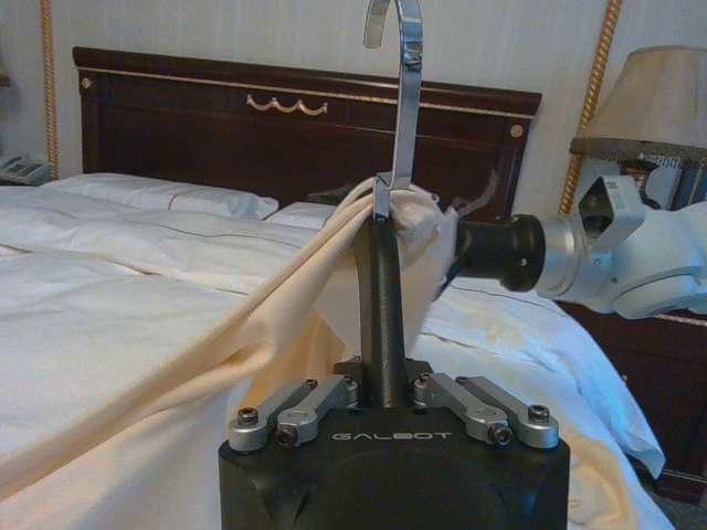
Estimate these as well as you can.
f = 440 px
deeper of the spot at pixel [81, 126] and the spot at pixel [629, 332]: The spot at pixel [81, 126].
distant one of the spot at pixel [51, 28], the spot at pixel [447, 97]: The spot at pixel [51, 28].
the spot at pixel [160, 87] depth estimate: 1.85 meters.
